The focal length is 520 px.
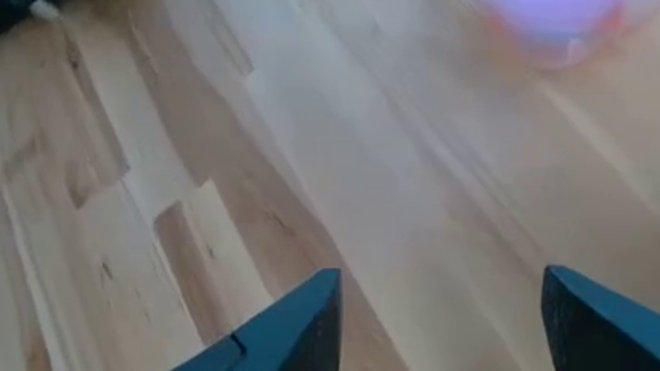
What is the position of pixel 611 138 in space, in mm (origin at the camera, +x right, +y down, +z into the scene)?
(141, -24, 246)

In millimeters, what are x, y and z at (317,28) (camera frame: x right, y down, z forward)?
(-7, -99, 334)

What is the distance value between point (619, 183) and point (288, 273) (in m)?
0.175

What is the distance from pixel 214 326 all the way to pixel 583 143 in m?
0.217

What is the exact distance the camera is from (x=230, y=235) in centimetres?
30.5

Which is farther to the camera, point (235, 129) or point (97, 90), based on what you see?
point (97, 90)

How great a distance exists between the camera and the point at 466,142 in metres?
0.272

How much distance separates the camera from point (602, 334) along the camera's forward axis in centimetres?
7.4

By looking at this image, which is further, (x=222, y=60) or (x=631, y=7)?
(x=222, y=60)

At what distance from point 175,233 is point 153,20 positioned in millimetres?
164

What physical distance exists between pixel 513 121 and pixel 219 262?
17.9 cm

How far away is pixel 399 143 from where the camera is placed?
0.286 metres

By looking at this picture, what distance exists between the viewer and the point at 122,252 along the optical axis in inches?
12.91

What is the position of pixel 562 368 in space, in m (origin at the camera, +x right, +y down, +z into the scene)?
(0.042, 0.033, 0.089)

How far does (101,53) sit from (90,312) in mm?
185

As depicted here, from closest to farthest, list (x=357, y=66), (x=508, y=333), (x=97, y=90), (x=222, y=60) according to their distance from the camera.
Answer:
(x=508, y=333)
(x=357, y=66)
(x=222, y=60)
(x=97, y=90)

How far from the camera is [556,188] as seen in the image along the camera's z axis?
24.8cm

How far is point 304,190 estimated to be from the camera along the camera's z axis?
29.8 centimetres

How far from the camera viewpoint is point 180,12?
15.02 inches

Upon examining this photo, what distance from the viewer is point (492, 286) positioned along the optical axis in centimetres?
24.3

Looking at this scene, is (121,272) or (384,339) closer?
(384,339)

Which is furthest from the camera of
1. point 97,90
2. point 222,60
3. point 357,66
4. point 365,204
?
point 97,90

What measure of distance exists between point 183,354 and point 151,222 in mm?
83
